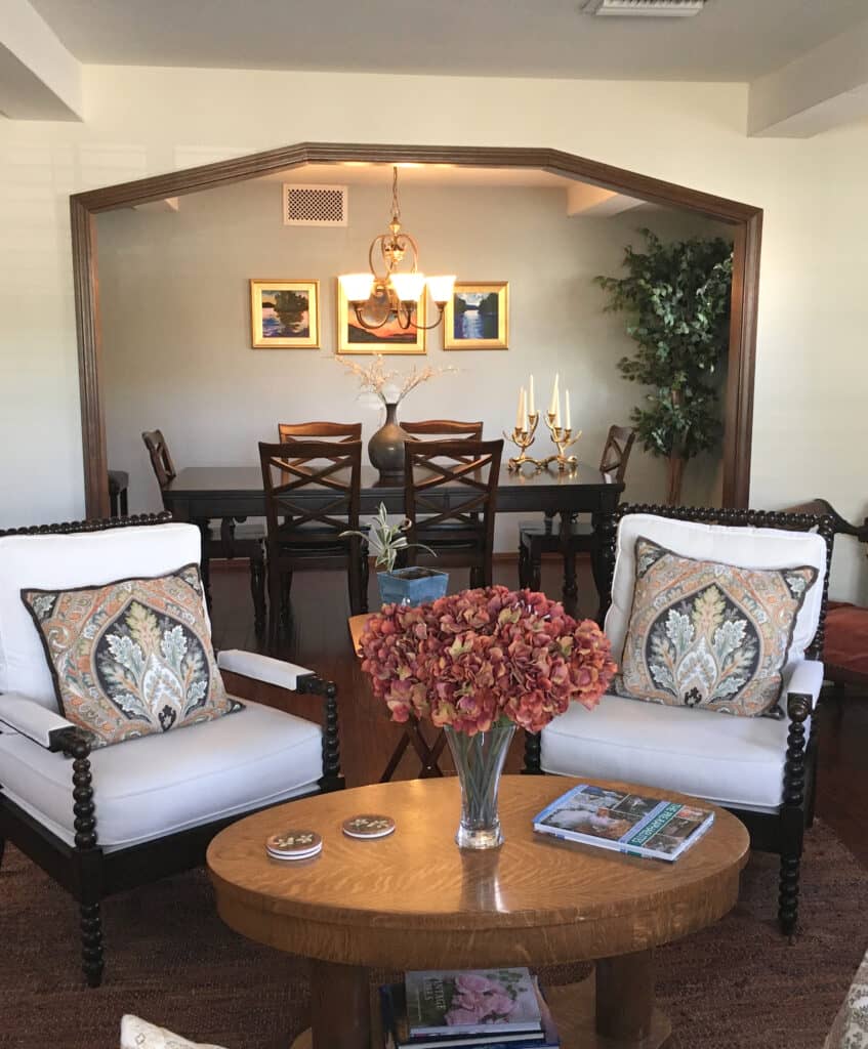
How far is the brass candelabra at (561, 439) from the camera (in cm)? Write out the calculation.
Edge pixels: (567, 418), (562, 474)
True size: about 30.9 cm
Size in pixels = sqrt((567 - 562)^2 + (474 - 418)^2) = 56 px
Focal length: about 1060 px
Depth = focal length * true size / size in pixels = 1060 * 30.9 / 56 = 584.9 cm
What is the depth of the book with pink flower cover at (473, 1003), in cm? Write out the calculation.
Edge pixels: (405, 1006), (539, 1000)
True size: about 24.4 cm
Size in pixels = sqrt((539 - 405)^2 + (1006 - 1000)^2) = 134 px
Depth = focal length * true size / size in pixels = 1060 * 24.4 / 134 = 193.0 cm
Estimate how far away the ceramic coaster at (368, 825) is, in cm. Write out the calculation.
Edge pixels: (342, 829), (395, 826)
True size: about 10.7 cm
Size in pixels = sqrt((395 - 342)^2 + (829 - 826)^2) = 53 px
Depth = focal length * true size / size in pixels = 1060 * 10.7 / 53 = 214.0 cm
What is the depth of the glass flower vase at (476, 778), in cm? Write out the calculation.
Edge pixels: (480, 732), (491, 849)
True size: about 22.6 cm
Size in pixels = sqrt((491 - 480)^2 + (849 - 732)^2) = 118 px
Depth = focal length * true size / size in pixels = 1060 * 22.6 / 118 = 203.0 cm
